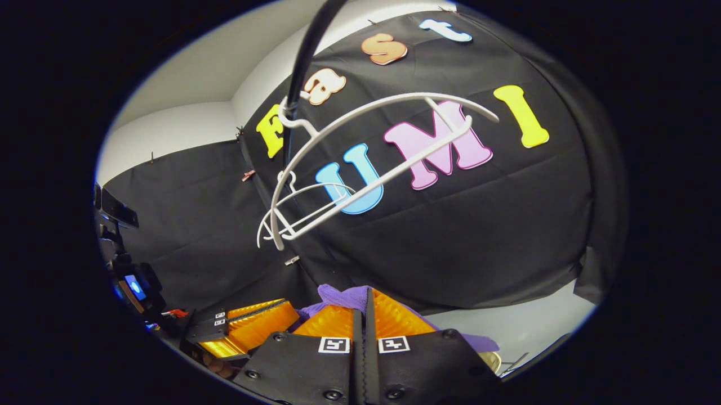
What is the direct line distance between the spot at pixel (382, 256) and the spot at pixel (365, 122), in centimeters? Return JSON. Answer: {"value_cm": 69.5}
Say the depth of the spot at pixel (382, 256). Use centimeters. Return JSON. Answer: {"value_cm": 85.1}
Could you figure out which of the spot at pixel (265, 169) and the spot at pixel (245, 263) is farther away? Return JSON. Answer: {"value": "spot at pixel (265, 169)"}
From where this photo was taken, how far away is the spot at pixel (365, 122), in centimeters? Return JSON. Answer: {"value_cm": 65.7}
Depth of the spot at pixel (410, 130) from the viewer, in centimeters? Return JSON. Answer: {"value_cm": 57.5}
